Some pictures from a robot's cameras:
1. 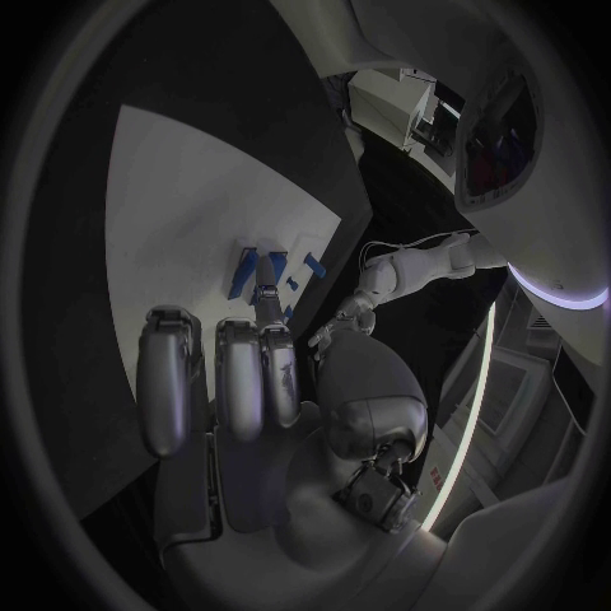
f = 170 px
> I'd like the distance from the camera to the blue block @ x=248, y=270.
167 mm
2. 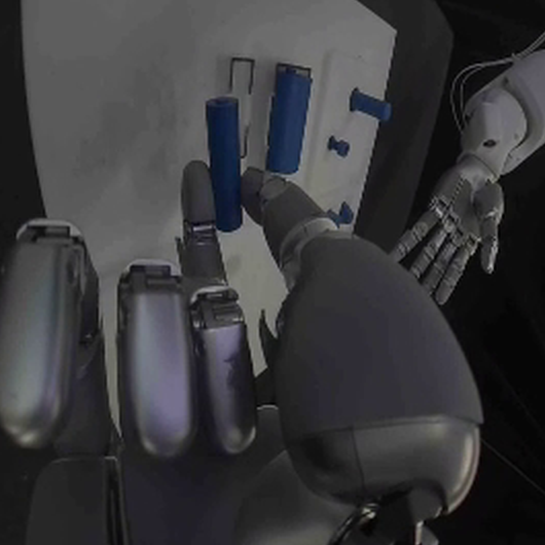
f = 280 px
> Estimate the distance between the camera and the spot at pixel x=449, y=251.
340 mm
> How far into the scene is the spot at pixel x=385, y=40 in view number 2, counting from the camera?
282 mm
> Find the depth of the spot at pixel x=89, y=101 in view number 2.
109 mm
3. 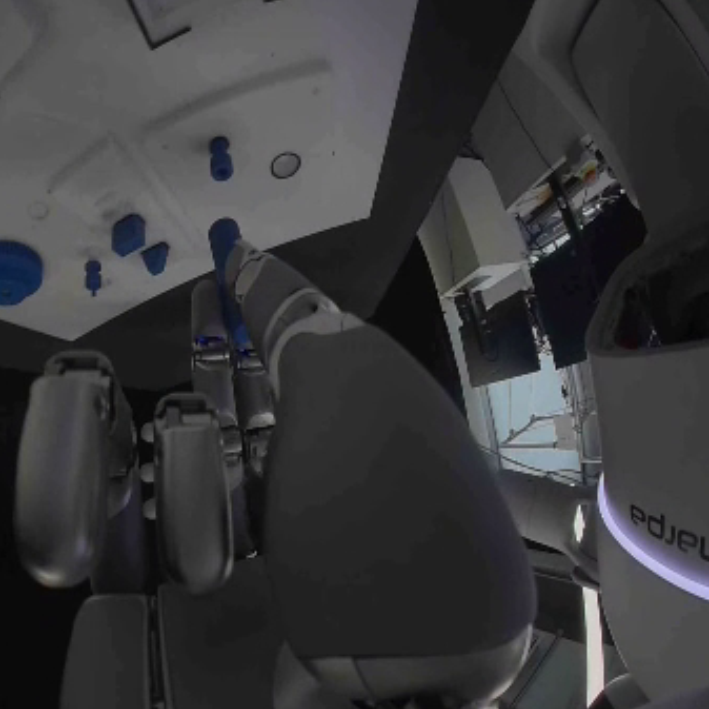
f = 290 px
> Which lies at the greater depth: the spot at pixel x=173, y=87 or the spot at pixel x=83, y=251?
the spot at pixel x=83, y=251
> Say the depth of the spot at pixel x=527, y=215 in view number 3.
1043 mm
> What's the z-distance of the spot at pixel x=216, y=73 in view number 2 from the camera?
155 mm
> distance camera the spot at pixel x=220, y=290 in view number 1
180 mm
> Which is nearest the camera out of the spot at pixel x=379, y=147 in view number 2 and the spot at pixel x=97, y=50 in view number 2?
the spot at pixel x=97, y=50 in view number 2
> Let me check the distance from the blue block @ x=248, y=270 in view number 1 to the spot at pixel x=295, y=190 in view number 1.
98 mm
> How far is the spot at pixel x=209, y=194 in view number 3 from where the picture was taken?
174 mm
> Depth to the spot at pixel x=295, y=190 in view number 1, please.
190 mm
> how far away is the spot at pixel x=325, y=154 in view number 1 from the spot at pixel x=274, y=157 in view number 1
93 mm
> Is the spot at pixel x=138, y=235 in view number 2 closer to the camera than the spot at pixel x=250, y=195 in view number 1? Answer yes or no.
no
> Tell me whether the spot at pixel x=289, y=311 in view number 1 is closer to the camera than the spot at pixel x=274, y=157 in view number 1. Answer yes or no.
no
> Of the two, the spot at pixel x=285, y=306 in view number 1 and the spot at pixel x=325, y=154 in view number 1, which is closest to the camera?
the spot at pixel x=325, y=154 in view number 1
